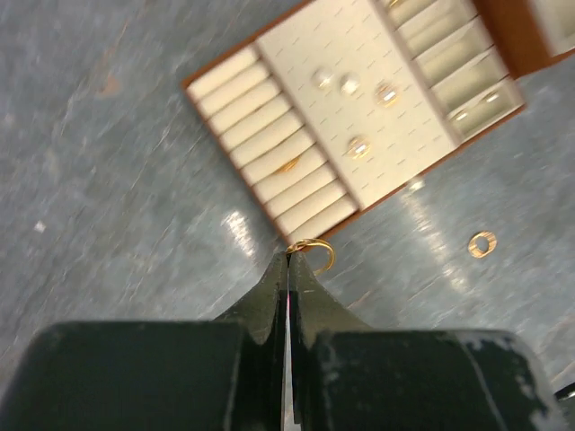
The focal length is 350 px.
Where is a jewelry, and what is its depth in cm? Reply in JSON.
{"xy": [476, 251], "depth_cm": 30.5}
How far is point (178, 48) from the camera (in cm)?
27.0
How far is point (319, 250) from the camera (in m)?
0.297
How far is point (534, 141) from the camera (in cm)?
29.5
